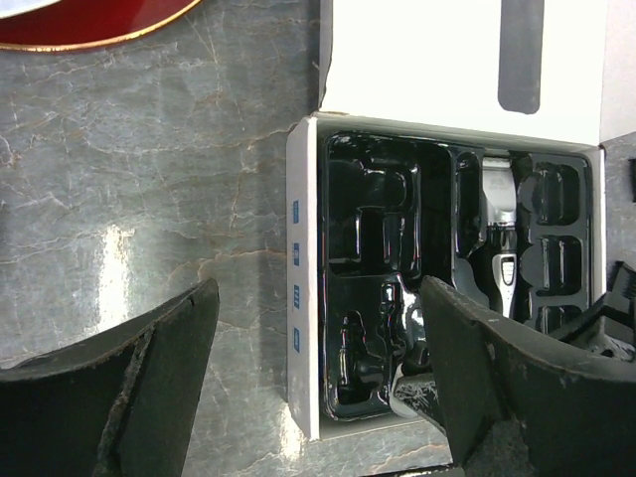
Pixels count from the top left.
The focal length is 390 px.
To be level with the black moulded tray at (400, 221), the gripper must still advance 5 in.
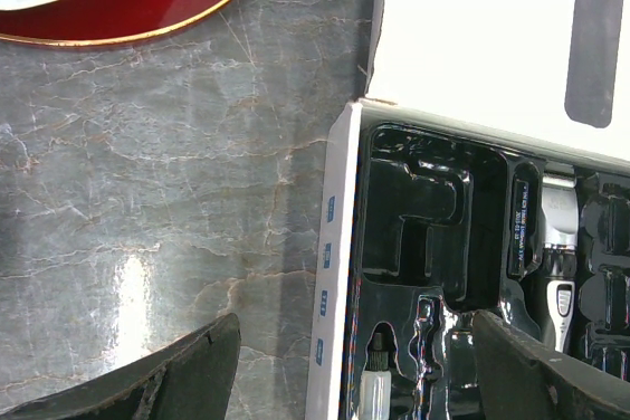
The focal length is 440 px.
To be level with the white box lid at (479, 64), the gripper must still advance 7 in.
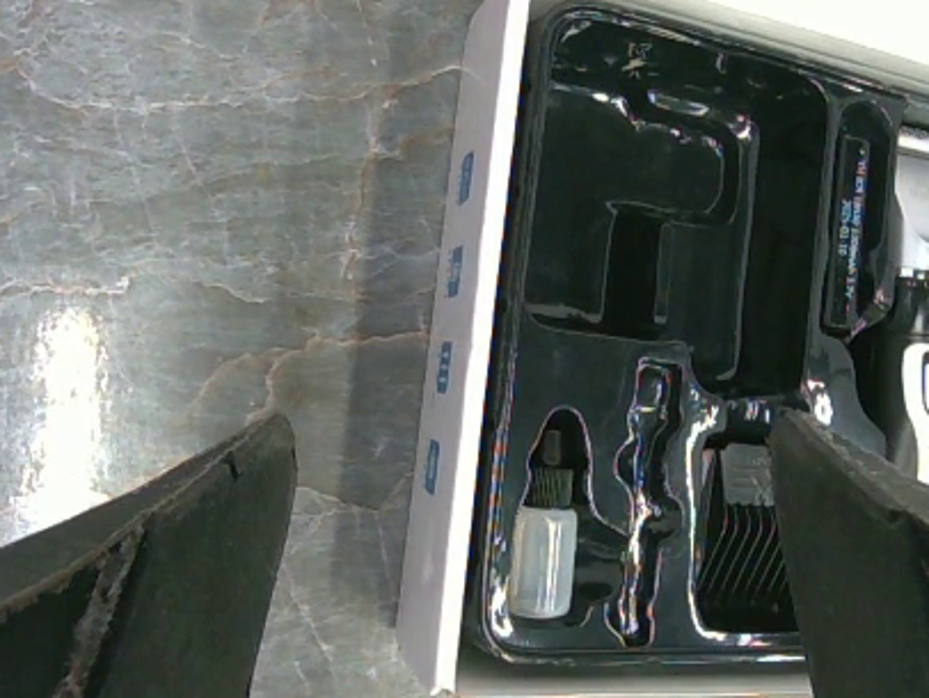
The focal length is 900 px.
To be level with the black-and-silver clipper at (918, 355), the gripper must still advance 4 in.
